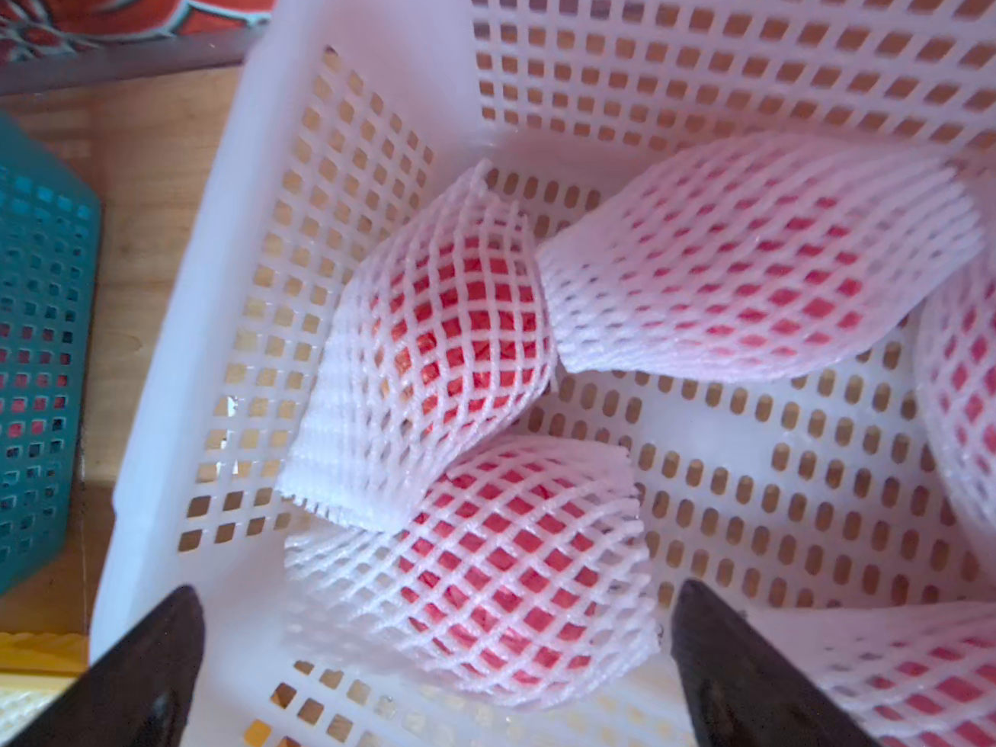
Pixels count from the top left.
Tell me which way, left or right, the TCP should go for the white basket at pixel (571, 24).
right

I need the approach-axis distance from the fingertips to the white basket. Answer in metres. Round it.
0.14 m

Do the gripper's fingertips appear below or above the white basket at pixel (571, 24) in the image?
below

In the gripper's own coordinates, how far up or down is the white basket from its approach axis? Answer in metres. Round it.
0.09 m up

